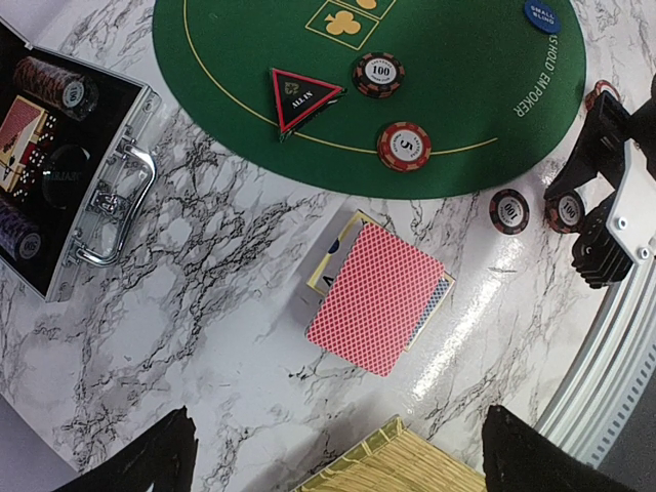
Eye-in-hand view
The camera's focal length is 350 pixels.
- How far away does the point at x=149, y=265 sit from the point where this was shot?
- 26.0 cm from the camera.
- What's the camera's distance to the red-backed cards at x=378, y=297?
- Somewhere near 22.8 cm.
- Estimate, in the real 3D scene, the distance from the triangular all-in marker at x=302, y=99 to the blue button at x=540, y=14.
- Approximately 29.5 cm.
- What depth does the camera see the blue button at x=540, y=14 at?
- It's roughly 27.6 cm from the lens.
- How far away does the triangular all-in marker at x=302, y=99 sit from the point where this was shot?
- 25.6 cm or so.
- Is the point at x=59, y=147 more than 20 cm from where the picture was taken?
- Yes
